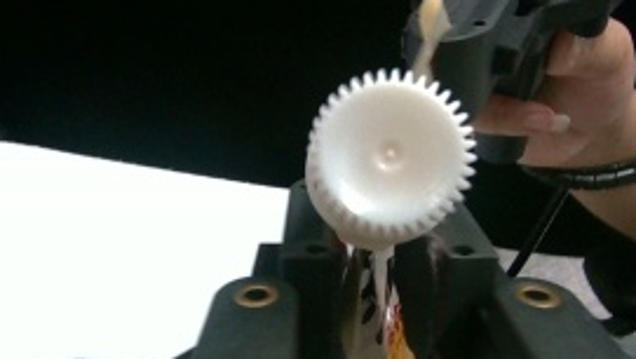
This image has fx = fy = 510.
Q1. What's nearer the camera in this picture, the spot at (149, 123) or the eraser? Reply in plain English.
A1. This photo doesn't show any eraser.

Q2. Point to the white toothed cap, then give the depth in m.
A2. (390, 158), 0.074 m

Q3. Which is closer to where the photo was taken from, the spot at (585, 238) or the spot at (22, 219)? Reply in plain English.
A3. The spot at (22, 219), it seems.

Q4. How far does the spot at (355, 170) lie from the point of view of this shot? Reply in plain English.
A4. It's about 0.075 m away.

